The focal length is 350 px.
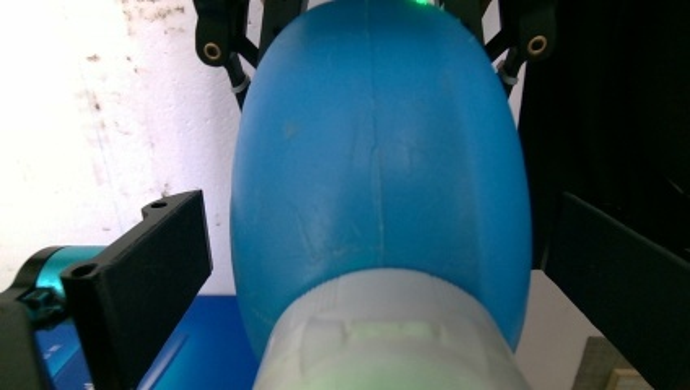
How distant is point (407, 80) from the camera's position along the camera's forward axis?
61 millimetres

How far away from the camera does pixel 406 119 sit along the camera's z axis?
7.0 centimetres

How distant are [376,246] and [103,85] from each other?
0.835 feet

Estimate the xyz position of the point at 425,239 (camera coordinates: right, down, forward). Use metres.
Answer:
(0.016, 0.009, 0.071)

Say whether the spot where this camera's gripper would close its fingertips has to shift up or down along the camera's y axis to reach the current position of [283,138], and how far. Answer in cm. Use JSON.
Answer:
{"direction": "up", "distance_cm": 1.9}

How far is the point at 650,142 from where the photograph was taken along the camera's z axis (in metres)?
0.27

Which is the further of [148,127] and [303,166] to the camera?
[148,127]

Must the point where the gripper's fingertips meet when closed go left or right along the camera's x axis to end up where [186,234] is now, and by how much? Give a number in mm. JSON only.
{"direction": "left", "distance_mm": 49}

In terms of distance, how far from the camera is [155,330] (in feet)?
0.24

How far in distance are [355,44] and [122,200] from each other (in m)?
0.27

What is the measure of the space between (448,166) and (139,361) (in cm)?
7.0

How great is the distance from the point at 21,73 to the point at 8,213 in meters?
0.11

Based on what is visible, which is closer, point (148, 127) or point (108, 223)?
point (148, 127)

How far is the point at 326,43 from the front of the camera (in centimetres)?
6.2

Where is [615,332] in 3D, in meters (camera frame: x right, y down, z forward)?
(0.060, 0.030, 0.077)

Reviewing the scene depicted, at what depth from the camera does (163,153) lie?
10.01 inches

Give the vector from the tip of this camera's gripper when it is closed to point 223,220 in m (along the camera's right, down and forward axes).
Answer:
(-0.103, 0.012, 0.158)

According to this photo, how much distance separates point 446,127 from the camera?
0.07 metres

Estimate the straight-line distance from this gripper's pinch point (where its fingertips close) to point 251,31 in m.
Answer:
0.18

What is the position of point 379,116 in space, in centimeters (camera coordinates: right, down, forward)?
(0.6, -1.4, 6.3)

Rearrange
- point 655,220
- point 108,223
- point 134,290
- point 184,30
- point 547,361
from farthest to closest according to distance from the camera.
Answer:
point 547,361 > point 655,220 > point 108,223 > point 184,30 > point 134,290

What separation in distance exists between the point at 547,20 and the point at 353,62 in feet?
0.27

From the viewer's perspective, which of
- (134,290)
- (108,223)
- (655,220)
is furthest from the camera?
(655,220)

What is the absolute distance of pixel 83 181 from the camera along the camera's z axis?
0.853 ft

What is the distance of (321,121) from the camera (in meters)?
0.06
